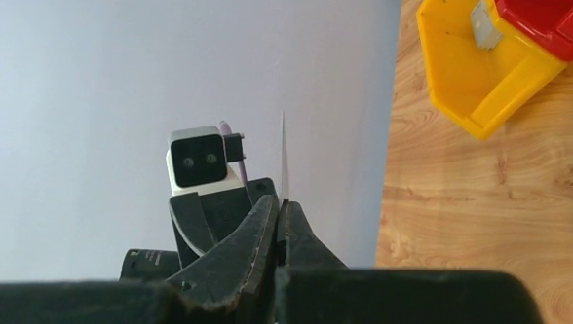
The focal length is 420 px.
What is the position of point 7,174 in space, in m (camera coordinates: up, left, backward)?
(-0.021, 0.472, -0.716)

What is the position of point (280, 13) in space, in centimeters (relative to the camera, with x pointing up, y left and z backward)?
(28.6, 1.2, -79.7)

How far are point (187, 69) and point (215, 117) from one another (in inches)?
4.00

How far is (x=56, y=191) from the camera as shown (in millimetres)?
725

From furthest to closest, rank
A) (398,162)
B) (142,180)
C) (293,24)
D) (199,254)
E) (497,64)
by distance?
(293,24), (142,180), (398,162), (497,64), (199,254)

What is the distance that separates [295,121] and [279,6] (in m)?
0.225

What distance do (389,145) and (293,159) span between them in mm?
177

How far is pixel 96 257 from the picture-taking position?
0.728 meters

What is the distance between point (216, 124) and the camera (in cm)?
76.9

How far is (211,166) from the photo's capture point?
0.331 metres

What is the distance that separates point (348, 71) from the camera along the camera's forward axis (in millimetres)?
809

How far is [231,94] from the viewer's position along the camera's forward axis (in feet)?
2.544

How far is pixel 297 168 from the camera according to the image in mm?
784

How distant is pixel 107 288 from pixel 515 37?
1.265ft

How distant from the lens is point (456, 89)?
0.445 metres

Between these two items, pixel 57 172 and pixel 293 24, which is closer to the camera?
pixel 57 172

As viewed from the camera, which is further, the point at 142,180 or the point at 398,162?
the point at 142,180

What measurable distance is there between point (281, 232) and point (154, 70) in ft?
2.349

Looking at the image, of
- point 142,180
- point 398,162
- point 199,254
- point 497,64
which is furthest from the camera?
point 142,180

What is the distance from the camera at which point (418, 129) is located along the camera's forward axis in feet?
2.089

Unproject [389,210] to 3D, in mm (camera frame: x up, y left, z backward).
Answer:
(-83, -175, -709)

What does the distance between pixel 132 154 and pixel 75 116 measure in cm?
11.7
